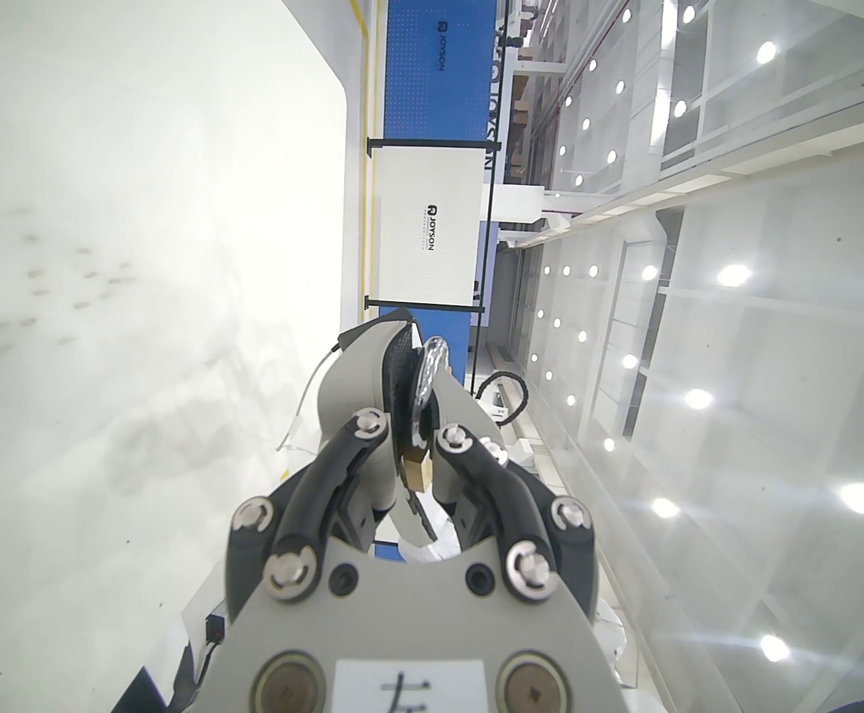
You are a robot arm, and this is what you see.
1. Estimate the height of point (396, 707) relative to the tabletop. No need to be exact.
0.21 m.
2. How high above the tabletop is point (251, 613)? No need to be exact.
0.19 m.
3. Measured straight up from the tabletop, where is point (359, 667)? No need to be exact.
0.21 m.
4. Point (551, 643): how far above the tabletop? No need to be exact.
0.24 m.
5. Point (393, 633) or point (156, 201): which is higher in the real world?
Point (393, 633).
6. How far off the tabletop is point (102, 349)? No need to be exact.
0.00 m.
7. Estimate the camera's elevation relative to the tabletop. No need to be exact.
0.21 m.
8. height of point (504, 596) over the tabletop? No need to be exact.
0.23 m.
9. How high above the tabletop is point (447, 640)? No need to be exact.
0.22 m.
